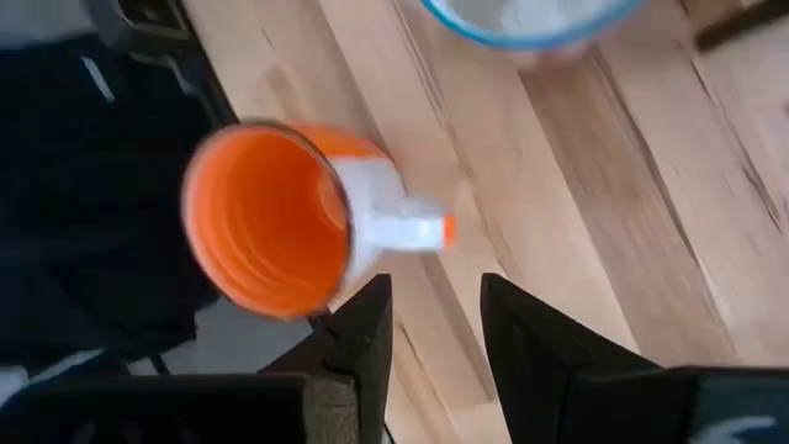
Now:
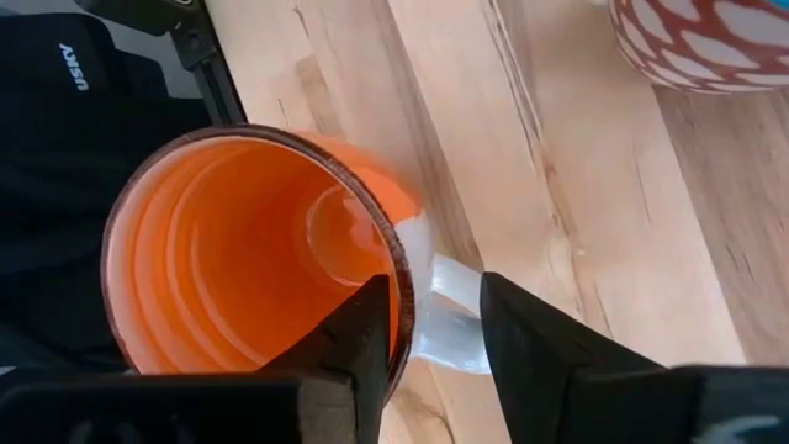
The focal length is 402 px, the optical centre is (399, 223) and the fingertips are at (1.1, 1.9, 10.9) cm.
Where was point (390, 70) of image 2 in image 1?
[332, 66]
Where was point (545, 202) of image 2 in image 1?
[452, 157]
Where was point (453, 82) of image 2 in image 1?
[377, 71]
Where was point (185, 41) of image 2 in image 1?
[181, 59]
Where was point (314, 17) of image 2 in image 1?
[277, 35]
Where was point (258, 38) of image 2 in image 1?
[237, 54]
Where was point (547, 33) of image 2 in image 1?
[442, 34]
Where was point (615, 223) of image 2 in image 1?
[502, 168]
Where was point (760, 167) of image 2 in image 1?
[589, 116]
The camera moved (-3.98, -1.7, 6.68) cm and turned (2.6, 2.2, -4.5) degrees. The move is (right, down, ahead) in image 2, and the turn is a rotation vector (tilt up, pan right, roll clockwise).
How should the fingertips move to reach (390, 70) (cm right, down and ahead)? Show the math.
Match in image 1: (332, 66)
Lens distortion: small
Without the rotation = (332, 66) rotated by (-2.6, -2.2, 4.5) degrees = (329, 80)
Shift in x = 329 - 390 = -61 px
Pixels from centre = 329 - 399 = -70 px
Depth = (focal length · move right - pixels from centre · move ahead) / shift = (402 · (-3.98) - (-70) · 6.68) / (-61) = (-1599.96 - (-467.6)) / (-61) = -1132.36 / (-61) = 18.6 cm
Right of the camera = (x - centre x) · depth / focal length = (390 - 399) · 18.6 / 402 = -0.4 cm
Down from the camera = (y - centre y) · depth / focal length = (70 - 223) · 18.6 / 402 = -7.1 cm
From the fingertips = (right, down, depth) - fingertips = (-0.4, -7.1, 18.6) - (1.1, 1.9, 10.9) = (-1.5, -9.0, 7.7) cm
Between the fingers? no
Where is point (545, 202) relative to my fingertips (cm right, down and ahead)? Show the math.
Match in image 1: (452, 157)
Lens distortion: small
Without the rotation = (452, 157) rotated by (-2.6, -2.2, 4.5) degrees = (440, 180)
Shift in x = 440 - 545 = -105 px
Pixels from centre = 440 - 399 = 41 px
Depth = (focal length · move right - pixels from centre · move ahead) / shift = (402 · (-3.98) - 41 · 6.68) / (-105) = (-1599.96 - 273.88) / (-105) = -1873.84 / (-105) = 17.8 cm
Right of the camera = (x - centre x) · depth / focal length = (545 - 399) · 17.8 / 402 = 6.5 cm
Down from the camera = (y - centre y) · depth / focal length = (202 - 223) · 17.8 / 402 = -0.9 cm
From the fingertips = (right, down, depth) - fingertips = (6.5, -0.9, 17.8) - (1.1, 1.9, 10.9) = (5.4, -2.8, 6.9) cm
Between the fingers? no
